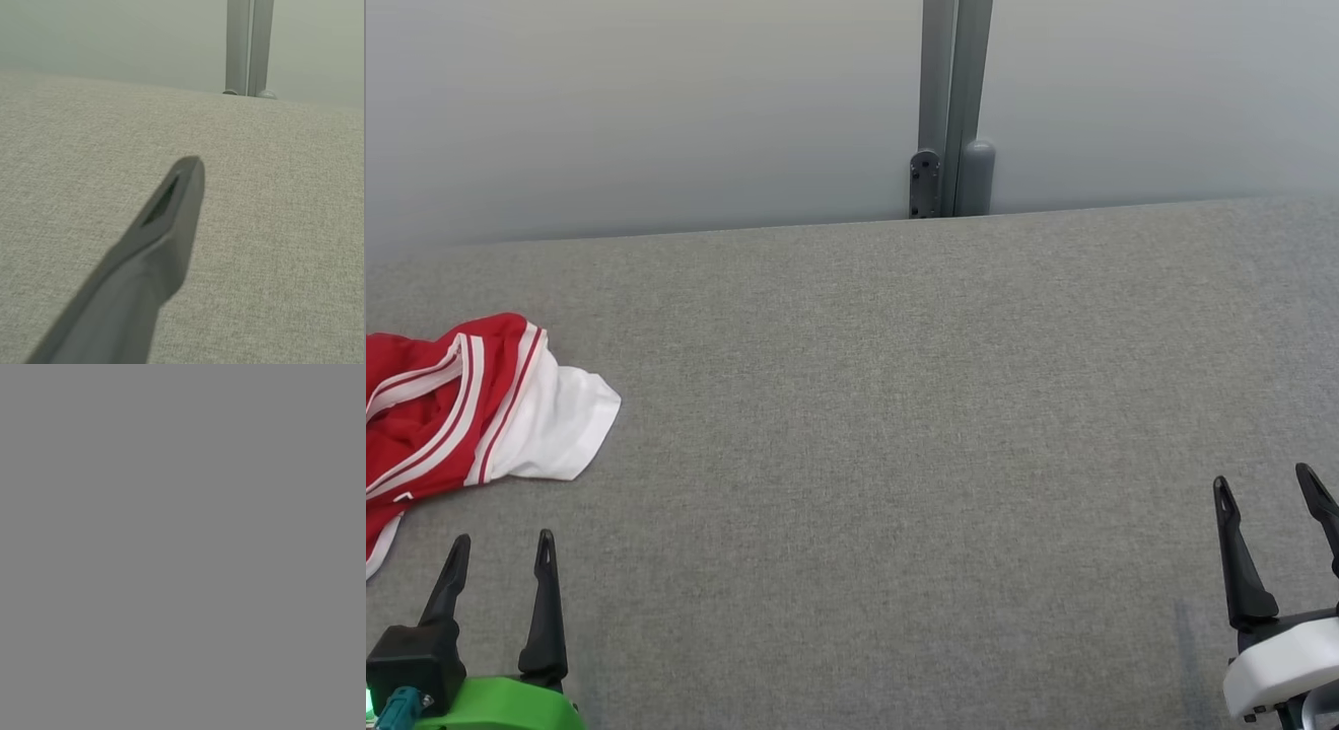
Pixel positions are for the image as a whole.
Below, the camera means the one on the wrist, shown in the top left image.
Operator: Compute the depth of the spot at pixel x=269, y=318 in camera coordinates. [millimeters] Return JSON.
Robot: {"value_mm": 233}
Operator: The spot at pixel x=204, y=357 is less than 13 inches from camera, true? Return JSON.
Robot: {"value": true}
